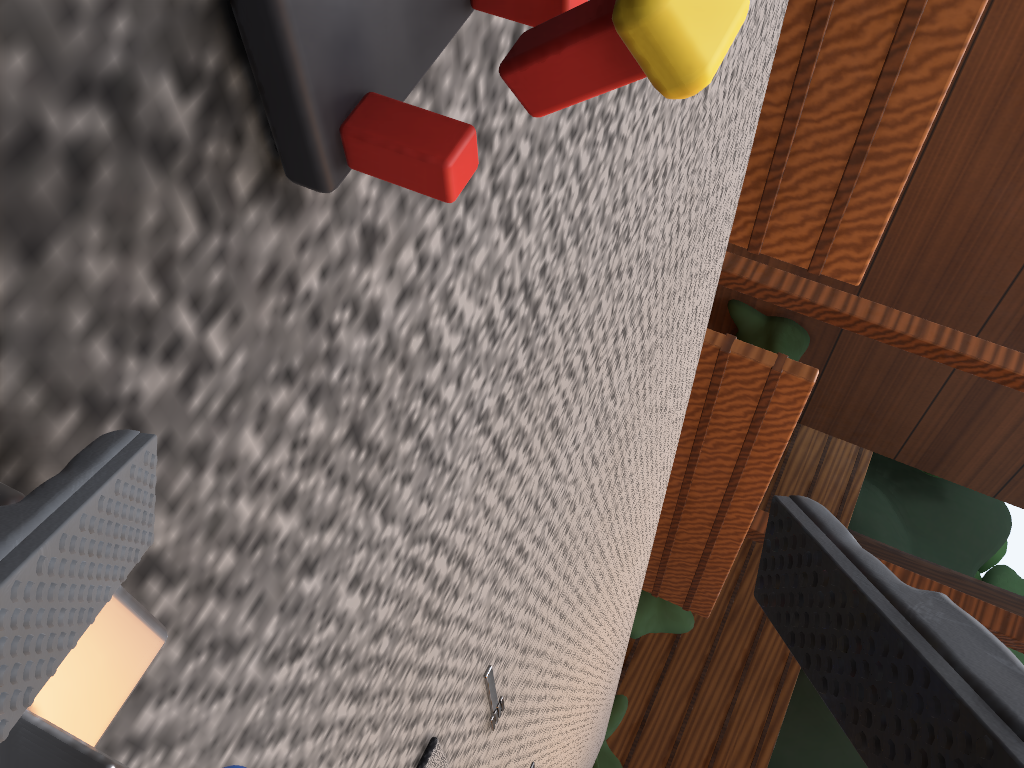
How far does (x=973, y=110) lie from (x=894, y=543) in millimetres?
4729

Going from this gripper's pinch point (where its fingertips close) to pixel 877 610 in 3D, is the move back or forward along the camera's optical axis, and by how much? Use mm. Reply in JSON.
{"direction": "back", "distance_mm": 49}

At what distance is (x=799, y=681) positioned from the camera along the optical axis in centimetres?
753.7

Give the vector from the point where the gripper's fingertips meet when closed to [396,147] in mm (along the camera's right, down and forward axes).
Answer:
(-19, -86, 32)

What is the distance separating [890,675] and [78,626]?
131 mm

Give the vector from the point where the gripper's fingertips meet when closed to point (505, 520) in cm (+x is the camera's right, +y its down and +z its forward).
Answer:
(0.5, 6.8, 47.9)

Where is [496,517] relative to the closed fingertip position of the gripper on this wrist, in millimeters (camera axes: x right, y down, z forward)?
(-1, 62, 449)

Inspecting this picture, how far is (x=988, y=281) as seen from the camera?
6038 millimetres

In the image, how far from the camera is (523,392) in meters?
0.60

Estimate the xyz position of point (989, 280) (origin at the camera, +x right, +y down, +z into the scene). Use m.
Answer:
(2.958, -0.641, 6.028)

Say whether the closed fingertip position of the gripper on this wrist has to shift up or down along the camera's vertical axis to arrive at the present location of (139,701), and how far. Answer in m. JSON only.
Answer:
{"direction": "down", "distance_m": 0.069}

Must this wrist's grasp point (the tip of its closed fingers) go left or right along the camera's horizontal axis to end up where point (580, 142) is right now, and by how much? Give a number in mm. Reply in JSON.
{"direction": "right", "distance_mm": 45}

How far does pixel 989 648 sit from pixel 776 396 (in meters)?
2.54

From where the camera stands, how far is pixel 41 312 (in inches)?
7.83

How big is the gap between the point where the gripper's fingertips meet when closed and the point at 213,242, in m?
0.10

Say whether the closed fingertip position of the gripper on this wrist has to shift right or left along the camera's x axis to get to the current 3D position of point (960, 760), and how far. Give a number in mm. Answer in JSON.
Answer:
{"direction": "right", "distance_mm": 69}

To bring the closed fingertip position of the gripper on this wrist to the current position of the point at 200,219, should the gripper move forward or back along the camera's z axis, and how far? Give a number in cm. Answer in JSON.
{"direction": "forward", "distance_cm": 3.0}

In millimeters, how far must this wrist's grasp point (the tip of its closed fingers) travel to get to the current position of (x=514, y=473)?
451

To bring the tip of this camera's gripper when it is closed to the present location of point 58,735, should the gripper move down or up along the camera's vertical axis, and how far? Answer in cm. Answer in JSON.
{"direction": "down", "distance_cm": 4.3}

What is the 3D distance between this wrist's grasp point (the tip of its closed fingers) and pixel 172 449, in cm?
10.0
